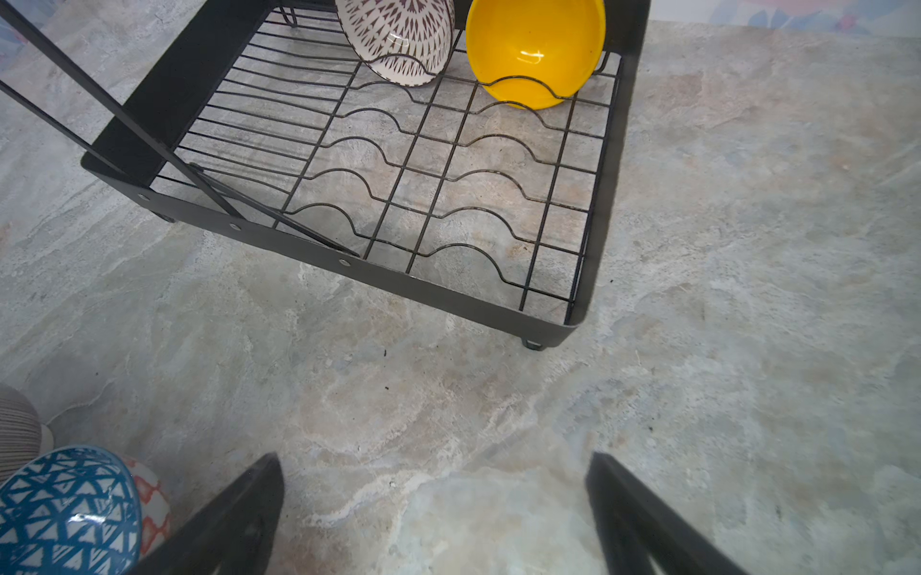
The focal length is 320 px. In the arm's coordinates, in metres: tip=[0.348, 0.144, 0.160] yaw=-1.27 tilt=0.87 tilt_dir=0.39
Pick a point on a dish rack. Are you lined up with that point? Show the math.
Dish rack: pixel (442, 194)
Going straight down, the gripper lands at: (453, 447)
Offset right in the picture ≈ -0.005 m
Offset up in the picture ≈ 0.194 m
Picture right, in the arm's axes = (cos(yaw), sin(yaw)) = (cos(-1.27), sin(-1.27)) = (0.296, -0.955)
Picture up, in the arm's axes = (-sin(yaw), cos(yaw)) = (0.955, 0.296)
Move = offset right × picture right + offset up × picture up = -0.005 × (0.296, -0.955) + 0.194 × (0.955, 0.296) = (0.184, 0.062) m
Target = tip + move = (0.348, 0.144) + (0.184, 0.062) = (0.532, 0.206) m
Length of the move = √(0.184² + 0.062²) = 0.194 m
Lined up (within 0.02 m)? 0.194 ≥ 0.02, so no
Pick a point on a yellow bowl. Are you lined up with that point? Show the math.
Yellow bowl: pixel (538, 39)
Going straight down, the gripper lands at: (453, 447)
Offset right in the picture ≈ 0.087 m
Offset up in the picture ≈ 0.309 m
Picture right, in the arm's axes = (cos(yaw), sin(yaw)) = (cos(-1.27), sin(-1.27)) = (0.296, -0.955)
Picture up, in the arm's axes = (-sin(yaw), cos(yaw)) = (0.955, 0.296)
Move = offset right × picture right + offset up × picture up = 0.087 × (0.296, -0.955) + 0.309 × (0.955, 0.296) = (0.321, 0.008) m
Target = tip + move = (0.348, 0.144) + (0.321, 0.008) = (0.669, 0.152) m
Length of the move = √(0.321² + 0.008²) = 0.321 m
Lined up (within 0.02 m)? 0.321 ≥ 0.02, so no
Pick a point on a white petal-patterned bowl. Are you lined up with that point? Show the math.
White petal-patterned bowl: pixel (385, 27)
Going straight down, the gripper lands at: (453, 447)
Offset right in the picture ≈ -0.057 m
Offset up in the picture ≈ 0.362 m
Picture right, in the arm's axes = (cos(yaw), sin(yaw)) = (cos(-1.27), sin(-1.27)) = (0.296, -0.955)
Picture up, in the arm's axes = (-sin(yaw), cos(yaw)) = (0.955, 0.296)
Move = offset right × picture right + offset up × picture up = -0.057 × (0.296, -0.955) + 0.362 × (0.955, 0.296) = (0.329, 0.162) m
Target = tip + move = (0.348, 0.144) + (0.329, 0.162) = (0.677, 0.306) m
Length of the move = √(0.329² + 0.162²) = 0.367 m
Lined up (within 0.02 m)? 0.367 ≥ 0.02, so no
